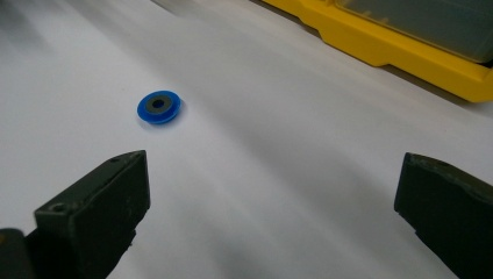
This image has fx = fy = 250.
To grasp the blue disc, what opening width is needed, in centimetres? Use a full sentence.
The blue disc has a width of 2.9 centimeters.
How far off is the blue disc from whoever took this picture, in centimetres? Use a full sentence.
The camera sees the blue disc at a depth of 17.6 centimeters.
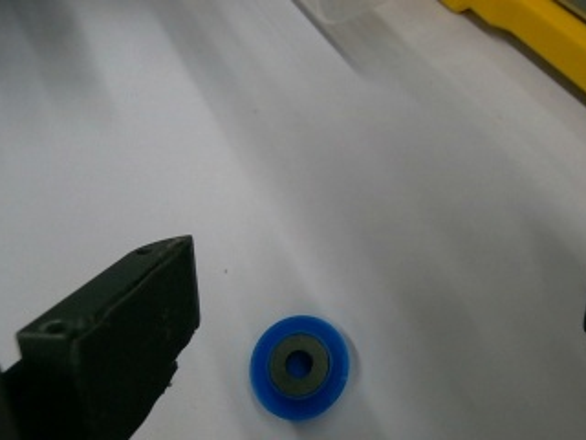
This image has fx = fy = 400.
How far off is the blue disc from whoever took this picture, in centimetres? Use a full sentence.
The camera sees the blue disc at a depth of 11.8 centimeters.
